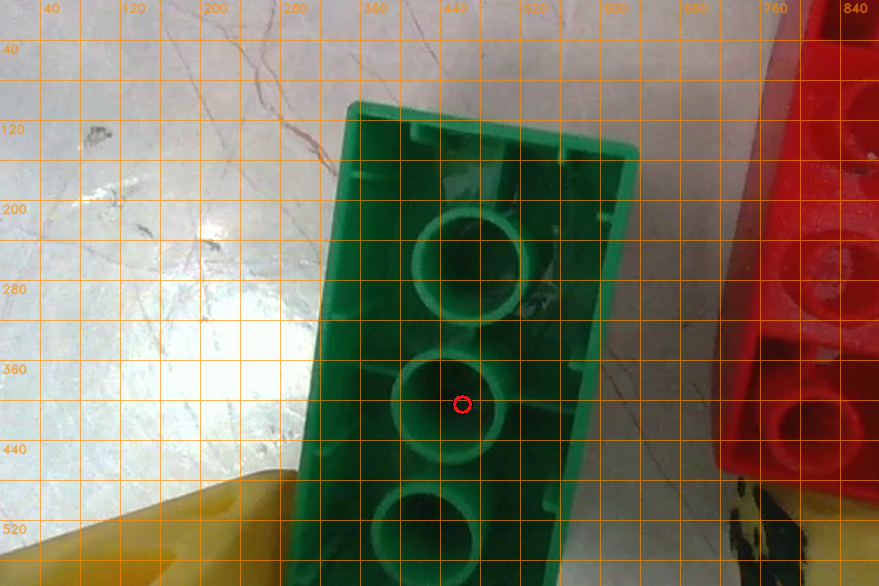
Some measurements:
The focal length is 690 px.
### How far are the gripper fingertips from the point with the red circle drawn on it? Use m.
~0.016 metres.

